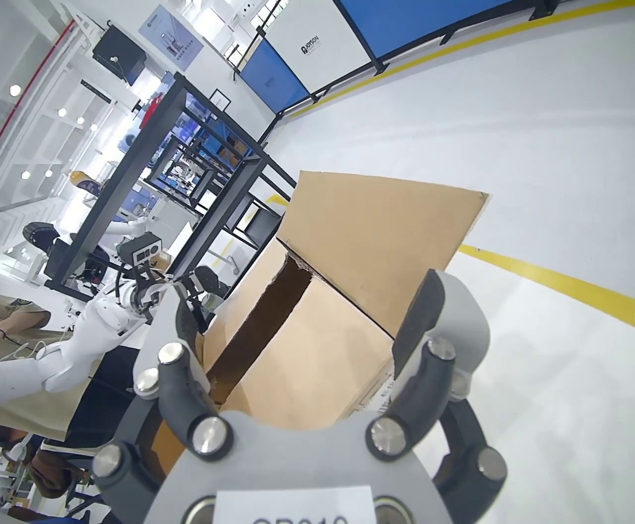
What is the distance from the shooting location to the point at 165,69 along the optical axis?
3166mm

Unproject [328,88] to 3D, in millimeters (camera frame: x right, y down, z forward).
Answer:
(227, -2116, 2892)

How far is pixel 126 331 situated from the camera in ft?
1.668

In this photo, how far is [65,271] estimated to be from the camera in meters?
0.717

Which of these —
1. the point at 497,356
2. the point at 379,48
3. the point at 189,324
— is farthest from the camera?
the point at 379,48

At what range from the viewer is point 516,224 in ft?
2.647

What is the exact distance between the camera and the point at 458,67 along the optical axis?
1479 mm

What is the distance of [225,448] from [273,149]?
3751 millimetres

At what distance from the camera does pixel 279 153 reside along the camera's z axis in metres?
3.074

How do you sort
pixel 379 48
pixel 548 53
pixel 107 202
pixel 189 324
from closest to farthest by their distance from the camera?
pixel 189 324
pixel 107 202
pixel 548 53
pixel 379 48

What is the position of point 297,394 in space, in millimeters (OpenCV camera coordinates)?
(-11, 122, 216)

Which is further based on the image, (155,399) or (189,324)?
(189,324)

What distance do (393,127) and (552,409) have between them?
1.815 m

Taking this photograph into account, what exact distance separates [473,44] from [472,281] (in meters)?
2.111

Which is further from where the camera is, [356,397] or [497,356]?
[497,356]

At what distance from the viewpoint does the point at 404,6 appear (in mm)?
1674

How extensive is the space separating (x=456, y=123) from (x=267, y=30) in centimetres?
271.1

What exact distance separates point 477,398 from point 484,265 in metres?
0.160

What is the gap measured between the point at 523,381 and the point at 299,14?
328.8cm

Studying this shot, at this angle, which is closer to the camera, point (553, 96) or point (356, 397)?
point (356, 397)

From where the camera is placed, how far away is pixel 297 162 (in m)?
2.443

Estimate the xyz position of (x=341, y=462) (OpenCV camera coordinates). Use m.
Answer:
(0.007, 0.047, 0.055)

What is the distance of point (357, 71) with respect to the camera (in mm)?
2456
